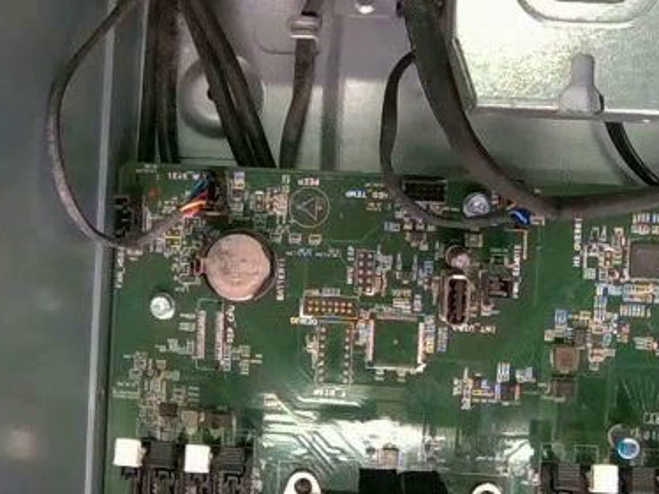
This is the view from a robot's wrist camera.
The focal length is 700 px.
The spot at pixel [88, 196] is how far from the camera?
A. 0.297 meters
B. 0.094 meters
C. 0.202 meters
D. 0.138 meters
Answer:
C
The green board at pixel [365, 339] is how far from the camera?
A. 0.136 meters
B. 0.087 meters
C. 0.337 meters
D. 0.214 meters
Answer:
D
The spot at pixel [534, 256] is how far from the camera?
A. 0.088 meters
B. 0.209 meters
C. 0.321 meters
D. 0.136 meters
Answer:
B
The spot at pixel [87, 484] is how far from the camera?
A. 0.216 meters
B. 1.547 meters
C. 0.802 meters
D. 0.416 meters
Answer:
A
The spot at pixel [16, 39] is how far from the camera?
A. 0.081 meters
B. 0.316 meters
C. 0.160 meters
Answer:
C
The spot at pixel [656, 417] is how far from the camera?
A. 0.374 meters
B. 0.208 meters
Answer:
B
